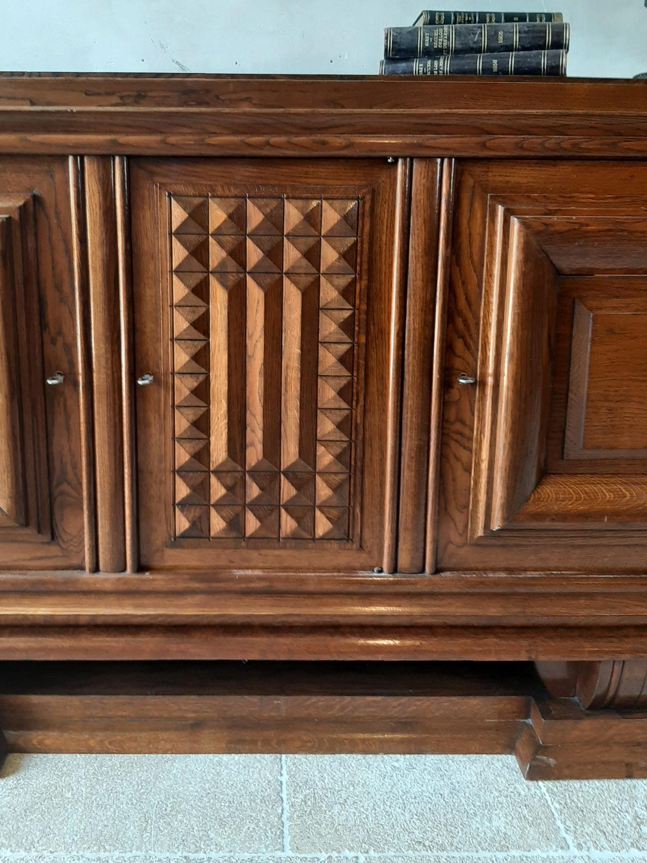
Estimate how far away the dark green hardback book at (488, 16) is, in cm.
80.3
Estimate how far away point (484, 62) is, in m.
0.759
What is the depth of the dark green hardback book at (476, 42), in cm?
76.8
